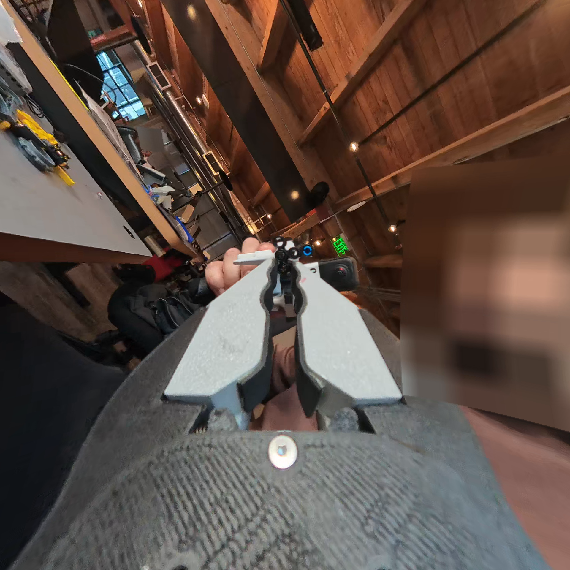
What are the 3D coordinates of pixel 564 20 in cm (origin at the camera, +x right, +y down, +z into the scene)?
(180.9, -171.7, 155.0)

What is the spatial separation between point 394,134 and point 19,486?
3664 mm

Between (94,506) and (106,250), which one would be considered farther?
(106,250)

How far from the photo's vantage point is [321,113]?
323.6 centimetres

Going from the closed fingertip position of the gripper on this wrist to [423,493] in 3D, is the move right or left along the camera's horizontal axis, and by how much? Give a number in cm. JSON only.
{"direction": "right", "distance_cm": 2.6}

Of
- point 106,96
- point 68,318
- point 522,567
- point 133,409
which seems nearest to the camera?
point 522,567

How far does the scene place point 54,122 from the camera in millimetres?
564

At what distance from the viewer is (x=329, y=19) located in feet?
8.884

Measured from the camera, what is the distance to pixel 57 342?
0.280 m

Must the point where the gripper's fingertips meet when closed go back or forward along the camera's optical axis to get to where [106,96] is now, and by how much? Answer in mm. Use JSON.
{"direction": "forward", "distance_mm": 3229}

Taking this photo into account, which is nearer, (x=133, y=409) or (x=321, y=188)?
(x=133, y=409)

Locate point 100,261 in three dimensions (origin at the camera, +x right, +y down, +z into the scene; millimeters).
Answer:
(-272, -35, 352)

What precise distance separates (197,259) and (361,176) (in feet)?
9.114

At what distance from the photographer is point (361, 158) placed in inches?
136.82

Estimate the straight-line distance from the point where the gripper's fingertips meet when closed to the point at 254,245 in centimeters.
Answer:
13.3

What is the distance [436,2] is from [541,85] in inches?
42.59

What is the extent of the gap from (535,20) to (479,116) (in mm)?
600

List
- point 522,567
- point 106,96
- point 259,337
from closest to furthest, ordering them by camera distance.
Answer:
point 522,567, point 259,337, point 106,96

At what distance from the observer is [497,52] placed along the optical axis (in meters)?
1.860

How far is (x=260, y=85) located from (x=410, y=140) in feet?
8.716

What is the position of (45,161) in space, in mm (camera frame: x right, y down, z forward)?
(-292, -150, 292)

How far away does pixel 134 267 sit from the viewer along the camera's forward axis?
2.196 m

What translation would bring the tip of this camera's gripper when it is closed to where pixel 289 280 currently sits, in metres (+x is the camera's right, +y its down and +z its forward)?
(0.003, 0.012, 0.004)

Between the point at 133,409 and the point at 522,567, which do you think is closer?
the point at 522,567

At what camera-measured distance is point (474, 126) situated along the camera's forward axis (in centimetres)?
224.1

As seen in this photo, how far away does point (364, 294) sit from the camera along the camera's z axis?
4.850m

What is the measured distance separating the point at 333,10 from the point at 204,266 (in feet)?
12.050
